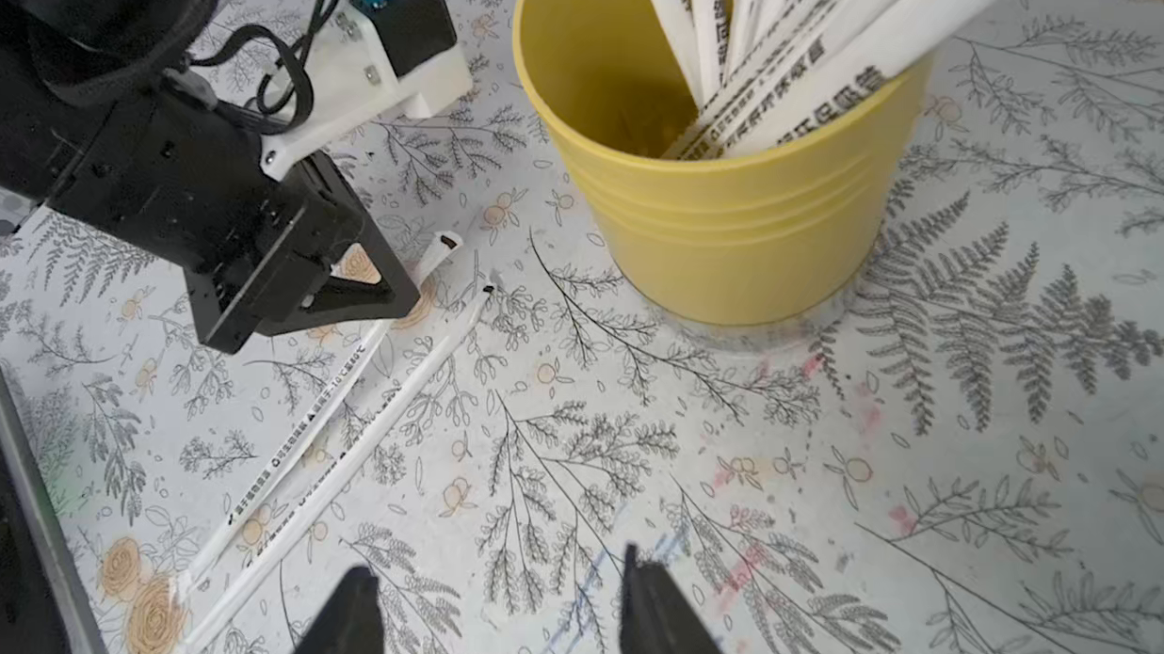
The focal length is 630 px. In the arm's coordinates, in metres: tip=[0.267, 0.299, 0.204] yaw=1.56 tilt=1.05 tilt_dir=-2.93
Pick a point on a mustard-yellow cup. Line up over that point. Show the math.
Mustard-yellow cup: pixel (740, 240)
Where the gripper would land: (673, 632)
Offset right in the image: about 0.046 m
Offset up in the image: about 0.089 m
Image right, in the arm's axes = (cos(yaw), sin(yaw)) = (cos(1.56), sin(1.56)) = (0.011, 1.000)
Image up, in the arm's axes = (-sin(yaw), cos(yaw)) = (-1.000, 0.011)
Move = offset right * image right + offset up * image up = 0.046 * (0.011, 1.000) + 0.089 * (-1.000, 0.011) = (-0.088, 0.047) m
New position = tip + move = (0.267, 0.299) + (-0.088, 0.047) = (0.179, 0.346) m
Length of the move = sqrt((-0.088)^2 + 0.047^2) = 0.100 m
Lined up to begin with (within 0.02 m)? 0.100 >= 0.02, so no
